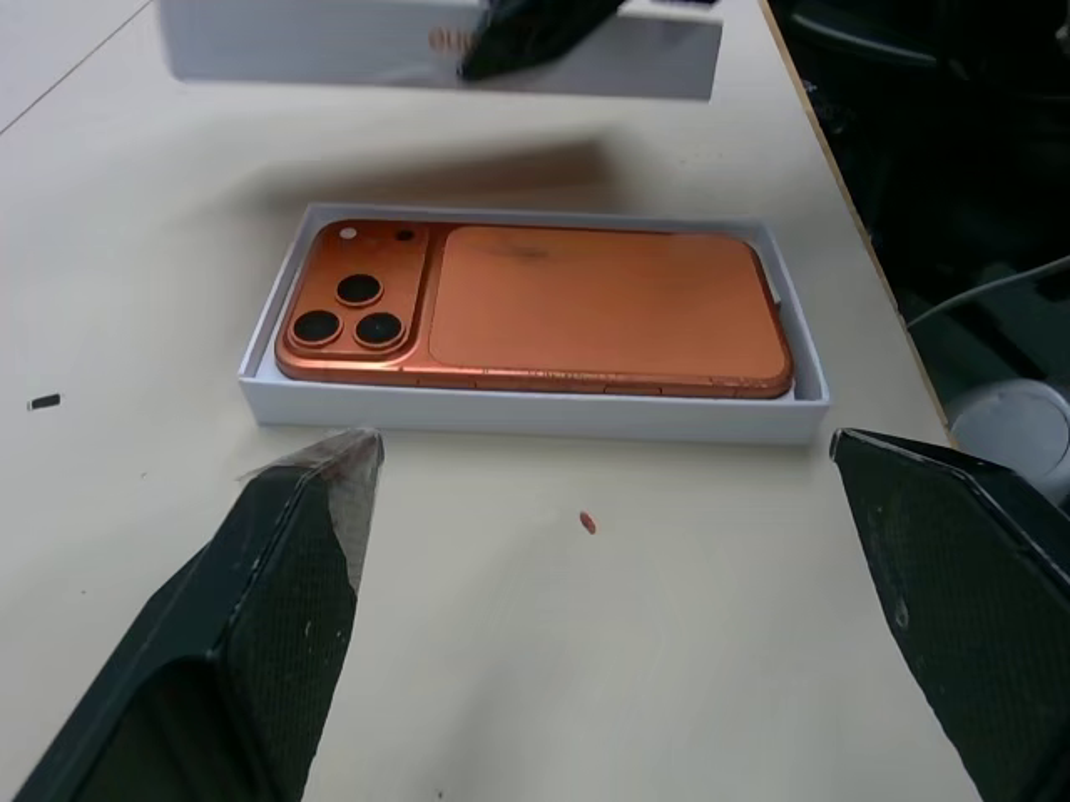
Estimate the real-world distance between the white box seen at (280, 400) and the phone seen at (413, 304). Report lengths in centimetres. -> It's about 5.3 cm.
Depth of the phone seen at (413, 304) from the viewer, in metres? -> Maybe 0.220 m.
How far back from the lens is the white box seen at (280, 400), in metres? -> About 0.208 m.
